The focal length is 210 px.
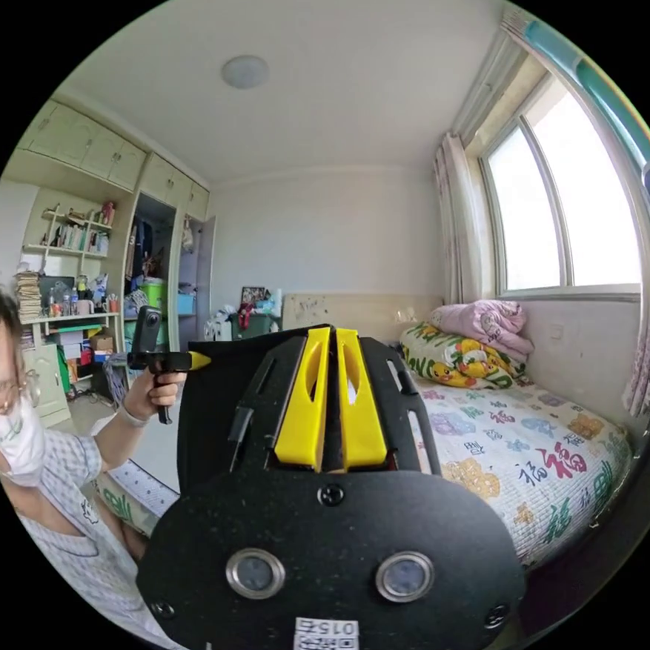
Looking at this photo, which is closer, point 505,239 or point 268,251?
point 505,239

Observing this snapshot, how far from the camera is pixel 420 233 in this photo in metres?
2.654

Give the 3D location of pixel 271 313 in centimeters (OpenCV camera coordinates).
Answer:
(-70.4, -16.0, 270.8)

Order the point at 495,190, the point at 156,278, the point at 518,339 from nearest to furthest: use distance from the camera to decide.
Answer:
the point at 518,339
the point at 495,190
the point at 156,278

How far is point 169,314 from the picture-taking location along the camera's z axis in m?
2.374

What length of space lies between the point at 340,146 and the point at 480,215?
205.7 centimetres

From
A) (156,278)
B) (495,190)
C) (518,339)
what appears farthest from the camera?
(156,278)

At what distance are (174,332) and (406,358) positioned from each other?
2.921 metres

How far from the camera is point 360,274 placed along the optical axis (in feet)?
9.200

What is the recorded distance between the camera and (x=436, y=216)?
2.597 meters

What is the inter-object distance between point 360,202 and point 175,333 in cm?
322.1

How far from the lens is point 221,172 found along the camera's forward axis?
2.667 meters

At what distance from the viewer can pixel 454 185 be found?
6.153 feet

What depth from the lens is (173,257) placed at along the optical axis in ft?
7.870

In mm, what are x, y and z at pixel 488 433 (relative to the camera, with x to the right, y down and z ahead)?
(658, 435, 613)

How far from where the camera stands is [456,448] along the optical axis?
568 millimetres

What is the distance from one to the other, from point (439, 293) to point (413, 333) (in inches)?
45.55

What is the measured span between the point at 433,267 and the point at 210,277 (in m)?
3.321

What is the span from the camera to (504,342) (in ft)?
3.618

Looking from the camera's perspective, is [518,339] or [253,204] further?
[253,204]

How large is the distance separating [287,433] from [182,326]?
3729mm

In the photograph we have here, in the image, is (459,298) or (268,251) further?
(268,251)

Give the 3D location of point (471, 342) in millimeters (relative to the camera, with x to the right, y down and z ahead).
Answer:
(974, 104, 1179)
